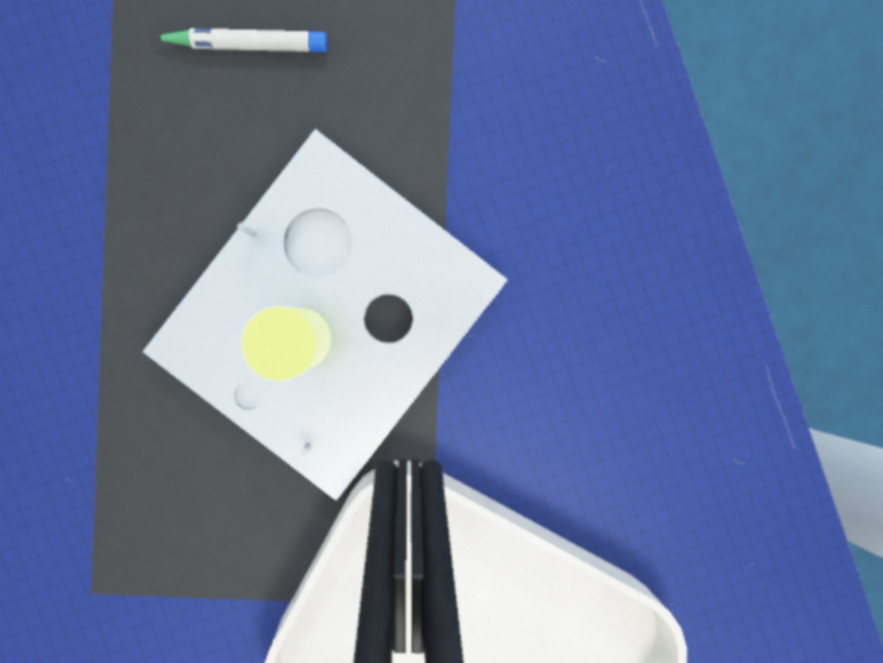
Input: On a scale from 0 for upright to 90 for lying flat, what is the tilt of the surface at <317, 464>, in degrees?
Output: about 90 degrees
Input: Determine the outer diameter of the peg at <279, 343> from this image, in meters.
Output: about 0.037 meters
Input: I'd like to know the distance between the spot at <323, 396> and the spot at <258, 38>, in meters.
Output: about 0.220 meters
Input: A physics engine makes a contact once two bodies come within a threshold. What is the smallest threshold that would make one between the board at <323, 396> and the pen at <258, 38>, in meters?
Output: about 0.051 meters
